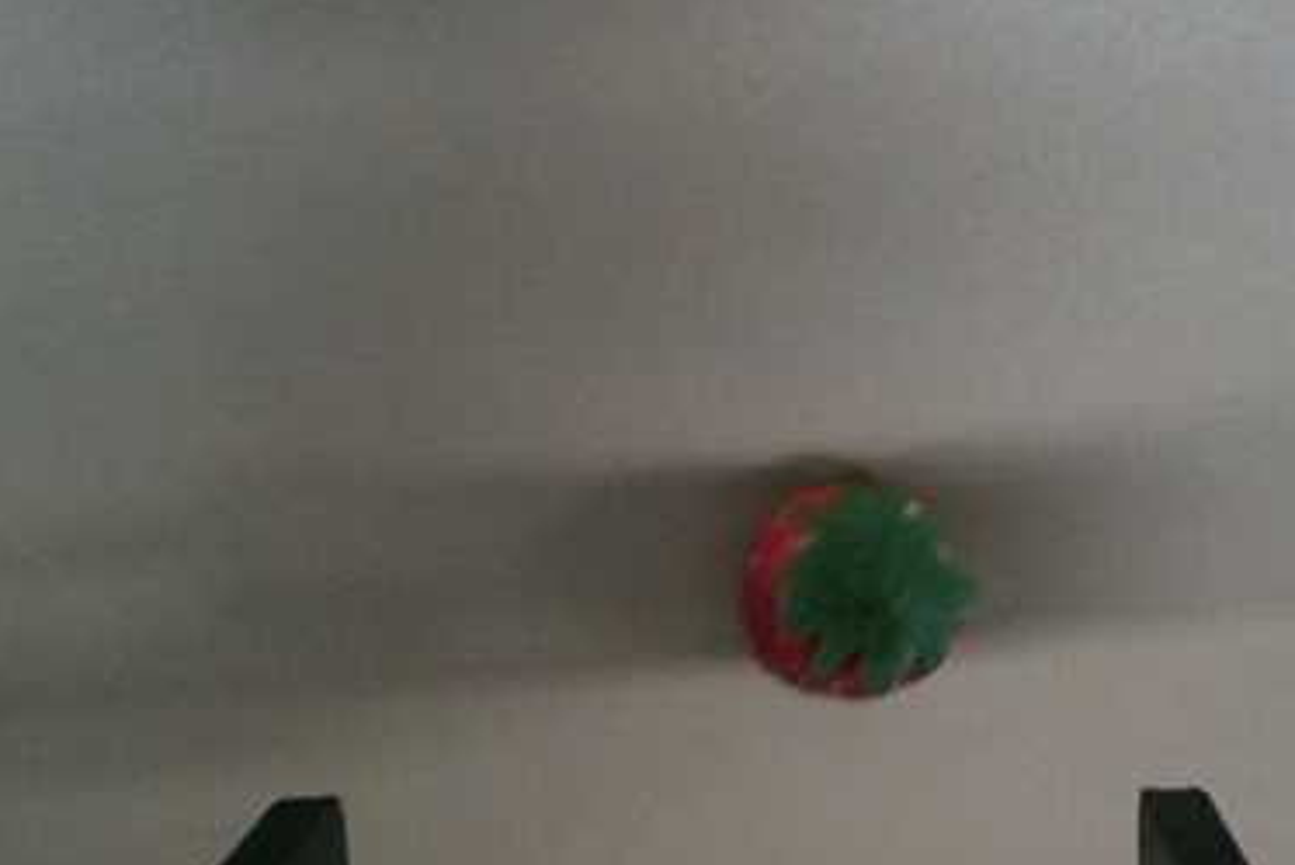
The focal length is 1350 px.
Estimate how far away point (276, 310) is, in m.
0.187
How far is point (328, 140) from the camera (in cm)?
18.0
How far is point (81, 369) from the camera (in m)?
0.188
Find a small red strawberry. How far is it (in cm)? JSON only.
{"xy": [852, 588], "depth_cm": 18.7}
